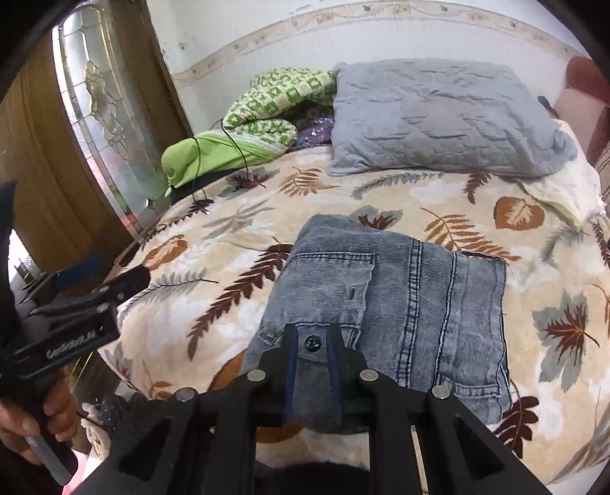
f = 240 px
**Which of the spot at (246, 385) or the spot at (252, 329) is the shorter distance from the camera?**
The spot at (246, 385).

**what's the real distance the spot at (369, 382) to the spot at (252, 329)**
Approximately 21.6 cm.

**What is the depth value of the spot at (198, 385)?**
Approximately 22.1 cm.

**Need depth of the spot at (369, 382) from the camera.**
Approximately 6.8 cm.

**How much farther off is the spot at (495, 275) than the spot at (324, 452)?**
Approximately 2.7 cm.

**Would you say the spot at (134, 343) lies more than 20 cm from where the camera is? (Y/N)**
Y.

